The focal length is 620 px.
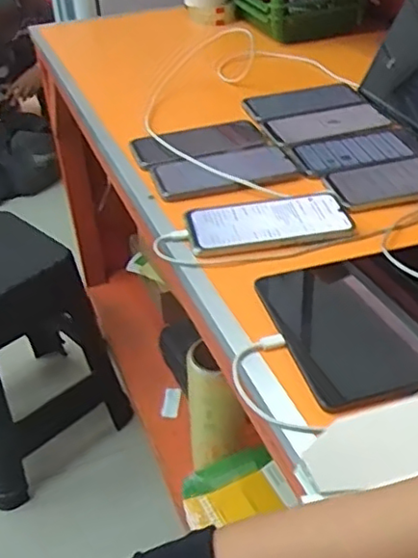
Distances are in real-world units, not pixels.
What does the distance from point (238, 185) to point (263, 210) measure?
0.067 metres

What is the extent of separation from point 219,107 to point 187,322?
0.581 metres

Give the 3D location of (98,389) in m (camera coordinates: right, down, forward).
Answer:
(-0.254, 0.255, 1.458)

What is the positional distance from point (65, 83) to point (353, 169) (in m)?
0.794

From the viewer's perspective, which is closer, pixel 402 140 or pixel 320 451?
pixel 320 451

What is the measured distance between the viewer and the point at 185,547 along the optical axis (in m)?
0.350

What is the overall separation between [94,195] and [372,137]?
38.93 inches

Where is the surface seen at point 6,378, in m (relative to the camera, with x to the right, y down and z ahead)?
(-0.567, 0.277, 1.776)

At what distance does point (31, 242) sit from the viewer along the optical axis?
52.06 inches

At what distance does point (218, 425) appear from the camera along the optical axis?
1.061 metres

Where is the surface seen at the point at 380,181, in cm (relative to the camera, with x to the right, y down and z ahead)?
(20.2, -11.5, 72.4)

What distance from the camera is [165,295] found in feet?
4.928

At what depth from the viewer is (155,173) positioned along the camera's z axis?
74.9 centimetres

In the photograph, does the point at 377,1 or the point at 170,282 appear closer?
the point at 377,1

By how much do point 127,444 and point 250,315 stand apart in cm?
108.2

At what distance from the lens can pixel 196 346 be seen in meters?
1.056

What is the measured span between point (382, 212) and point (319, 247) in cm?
10.2

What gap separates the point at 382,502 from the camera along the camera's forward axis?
1.064 feet

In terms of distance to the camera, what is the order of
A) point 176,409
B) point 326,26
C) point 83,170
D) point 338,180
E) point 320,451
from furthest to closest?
1. point 83,170
2. point 176,409
3. point 326,26
4. point 338,180
5. point 320,451

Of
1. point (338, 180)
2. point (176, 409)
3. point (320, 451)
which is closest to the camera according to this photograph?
point (320, 451)

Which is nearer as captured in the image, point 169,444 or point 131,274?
point 169,444

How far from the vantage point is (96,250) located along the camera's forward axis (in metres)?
1.813

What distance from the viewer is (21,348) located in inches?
70.16
